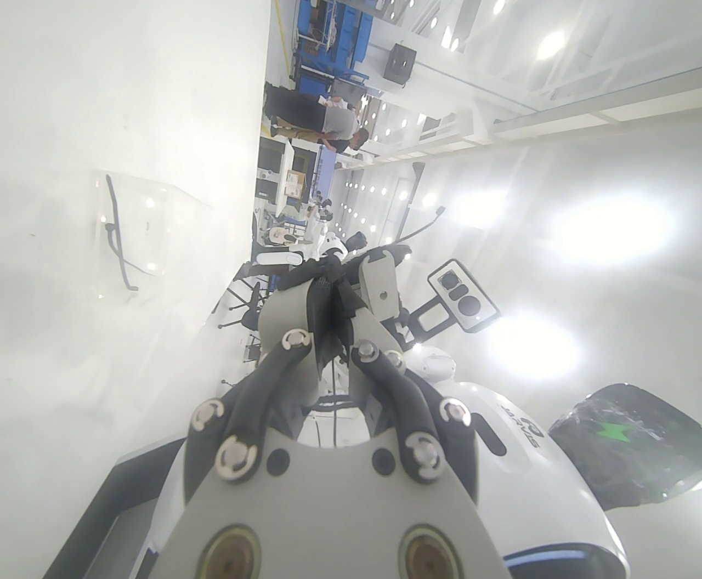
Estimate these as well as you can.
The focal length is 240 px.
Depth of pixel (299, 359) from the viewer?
0.09 m.
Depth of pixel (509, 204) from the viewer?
4.23 m.
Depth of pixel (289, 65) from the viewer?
4.34 m.
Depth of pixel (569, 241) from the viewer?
3.49 m.
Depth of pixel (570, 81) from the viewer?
3.66 m.
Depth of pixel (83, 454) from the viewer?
0.19 m.
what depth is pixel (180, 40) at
0.23 m.
